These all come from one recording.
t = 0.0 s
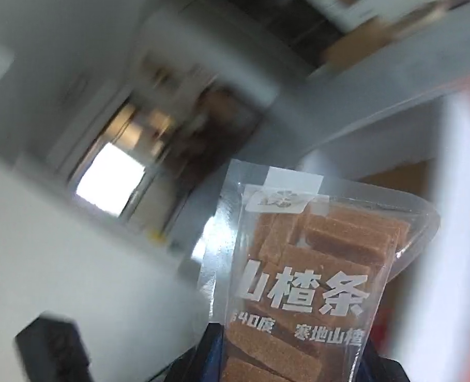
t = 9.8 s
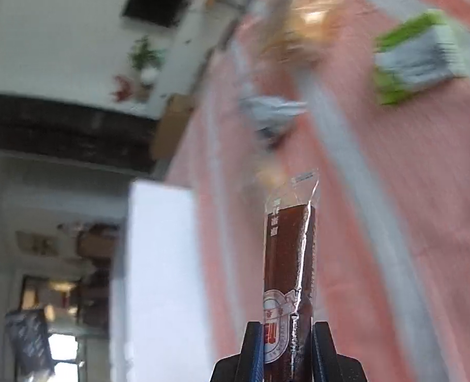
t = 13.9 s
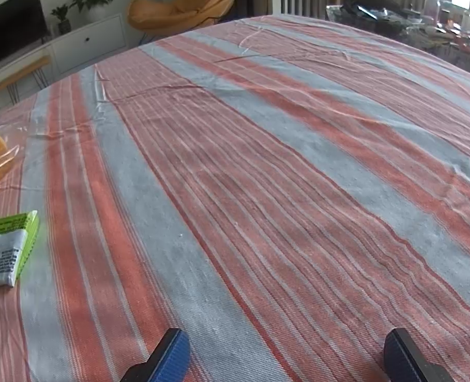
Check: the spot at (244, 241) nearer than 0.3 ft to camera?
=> No
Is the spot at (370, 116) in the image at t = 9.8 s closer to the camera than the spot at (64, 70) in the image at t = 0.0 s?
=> Yes
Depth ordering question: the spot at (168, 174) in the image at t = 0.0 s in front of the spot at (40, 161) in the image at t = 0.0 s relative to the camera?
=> No
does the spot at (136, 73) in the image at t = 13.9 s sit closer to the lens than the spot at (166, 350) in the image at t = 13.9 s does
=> No
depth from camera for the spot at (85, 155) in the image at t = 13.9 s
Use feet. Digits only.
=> 0.8
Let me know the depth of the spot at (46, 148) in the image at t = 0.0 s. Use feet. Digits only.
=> 12.3
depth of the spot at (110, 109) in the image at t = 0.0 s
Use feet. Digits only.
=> 14.6
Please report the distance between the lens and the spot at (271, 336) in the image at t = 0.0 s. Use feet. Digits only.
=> 0.3
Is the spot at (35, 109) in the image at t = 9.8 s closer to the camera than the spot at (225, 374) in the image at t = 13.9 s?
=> No
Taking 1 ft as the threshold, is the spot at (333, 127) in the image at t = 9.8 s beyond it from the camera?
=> No
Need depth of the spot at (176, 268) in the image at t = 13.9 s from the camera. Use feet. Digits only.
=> 0.5
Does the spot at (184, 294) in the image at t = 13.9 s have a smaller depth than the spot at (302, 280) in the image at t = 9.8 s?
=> No
